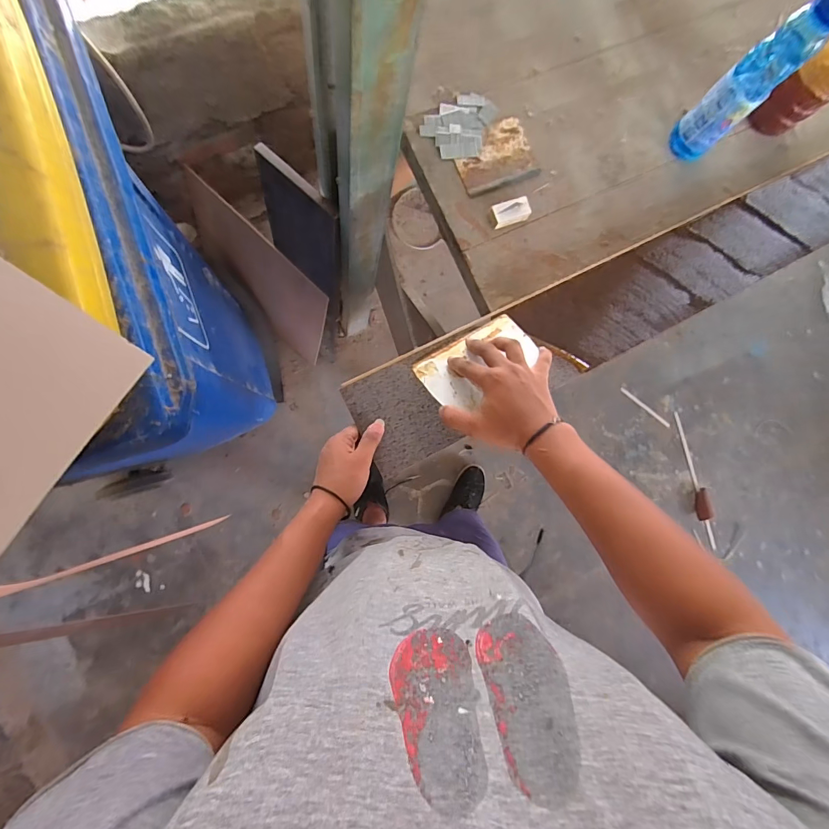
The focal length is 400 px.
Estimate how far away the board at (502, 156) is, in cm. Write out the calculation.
Edges: (456, 170), (529, 142)
True size ≈ 11.3 cm
Apparent size = √((529 - 456)² + (170 - 142)²) = 78 px
Distance = focal length × true size / apparent size = 400 × 11.3 / 78 = 57.9 cm
